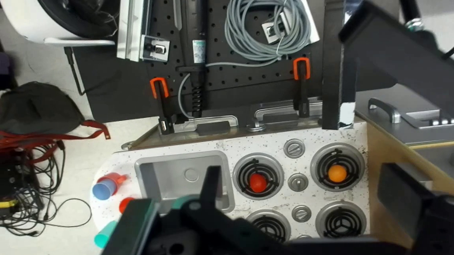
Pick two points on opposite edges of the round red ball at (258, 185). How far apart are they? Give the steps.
Real size ≈ 4.8 cm
Opposite edges: (258, 173), (258, 193)
Size in the image = 193 - 173 = 20 px
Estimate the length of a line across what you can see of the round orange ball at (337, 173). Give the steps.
Real size ≈ 4.7 cm
Opposite edges: (327, 173), (347, 173)
Size in the image = 347 - 327 = 20 px
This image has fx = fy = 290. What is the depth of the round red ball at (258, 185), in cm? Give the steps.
Depth = focal length · real size / size in the image = 290 · 4.8 / 20 = 69.6 cm
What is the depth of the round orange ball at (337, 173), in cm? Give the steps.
Depth = focal length · real size / size in the image = 290 · 4.7 / 20 = 68.2 cm
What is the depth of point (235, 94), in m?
0.556
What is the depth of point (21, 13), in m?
0.393
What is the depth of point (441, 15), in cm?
108.9
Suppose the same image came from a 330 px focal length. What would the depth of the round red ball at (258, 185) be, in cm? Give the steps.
Depth = focal length · real size / size in the image = 330 · 4.8 / 20 = 79.2 cm
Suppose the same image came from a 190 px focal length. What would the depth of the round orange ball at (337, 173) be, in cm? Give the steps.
Depth = focal length · real size / size in the image = 190 · 4.7 / 20 = 44.6 cm
